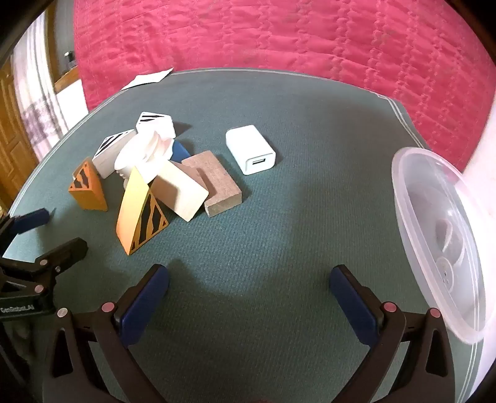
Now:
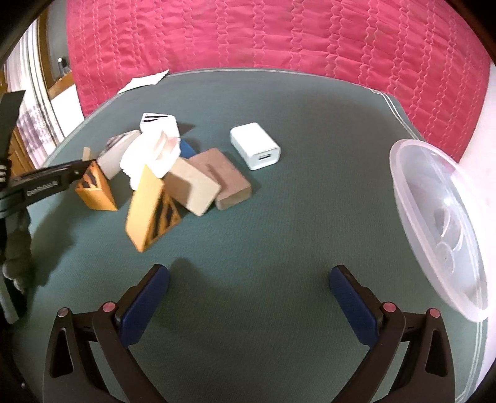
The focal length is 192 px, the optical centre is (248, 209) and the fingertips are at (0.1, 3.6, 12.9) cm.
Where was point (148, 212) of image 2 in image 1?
[136, 215]
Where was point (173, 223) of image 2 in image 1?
[161, 228]
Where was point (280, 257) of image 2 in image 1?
[277, 262]
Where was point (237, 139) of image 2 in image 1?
[230, 142]
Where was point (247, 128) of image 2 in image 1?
[243, 130]
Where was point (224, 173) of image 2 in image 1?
[215, 178]
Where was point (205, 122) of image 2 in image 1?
[202, 123]
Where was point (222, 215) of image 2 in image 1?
[212, 221]
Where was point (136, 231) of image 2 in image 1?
[125, 234]
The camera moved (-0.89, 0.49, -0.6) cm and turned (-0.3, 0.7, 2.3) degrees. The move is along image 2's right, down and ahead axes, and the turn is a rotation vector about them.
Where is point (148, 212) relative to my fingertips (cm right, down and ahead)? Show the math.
In image 1: (136, 215)
Lens distortion: too large to triangulate
Estimated depth: about 11.5 cm
Right of the camera: about -6.6 cm
Down from the camera: about 0.2 cm
From the fingertips = (right, down, depth) - fingertips = (-6.6, 0.2, 11.5) - (0.1, 3.6, 12.9) = (-6.7, -3.4, -1.4) cm
Would closing now pinch that exact spot? no
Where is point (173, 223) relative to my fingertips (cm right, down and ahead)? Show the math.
In image 1: (161, 228)
Lens distortion: too large to triangulate
Estimated depth: about 13.6 cm
Right of the camera: about -5.6 cm
Down from the camera: about 1.1 cm
From the fingertips = (right, down, depth) - fingertips = (-5.6, 1.1, 13.6) - (0.1, 3.6, 12.9) = (-5.7, -2.5, 0.7) cm
Would closing now pinch that exact spot? no
